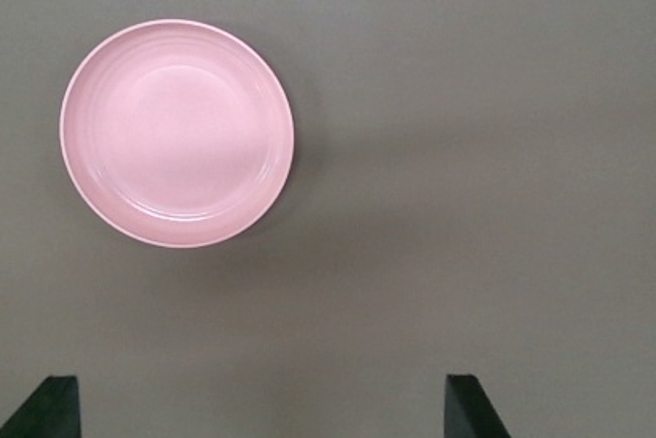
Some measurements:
For the pink plate, the width is 198 mm.
The pink plate appears at a camera distance of 543 mm.
